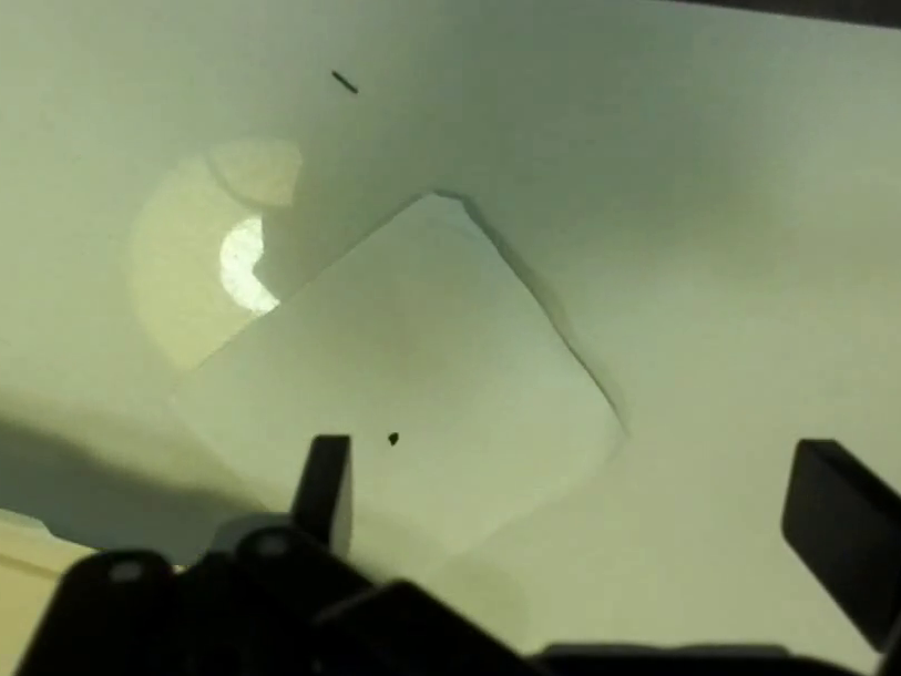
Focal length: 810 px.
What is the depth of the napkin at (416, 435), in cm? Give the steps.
Physical span ~ 11.7 cm
Edges: (307, 287), (489, 533)
Span in pixels = sqrt((489 - 307)**2 + (533 - 287)**2) = 306 px
Distance = focal length * physical span / span in pixels = 810 * 11.7 / 306 = 31.0 cm
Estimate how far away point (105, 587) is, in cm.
10.3
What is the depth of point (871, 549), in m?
0.131
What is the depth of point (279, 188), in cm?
26.5
